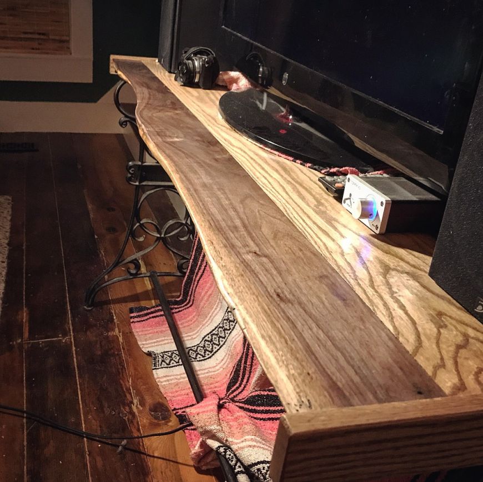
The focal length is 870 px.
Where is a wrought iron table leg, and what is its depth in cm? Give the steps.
Location: (139, 222)
Edges: (124, 82), (137, 277)
Apparent size = √((137 − 124)² + (277 − 82)²) = 195 px
Actual size ≈ 60.0 cm
Depth = focal length × actual size / apparent size = 870 × 60.0 / 195 = 267.7 cm
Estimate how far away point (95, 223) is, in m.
3.272
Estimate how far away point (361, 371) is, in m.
1.294
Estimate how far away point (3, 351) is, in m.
2.428
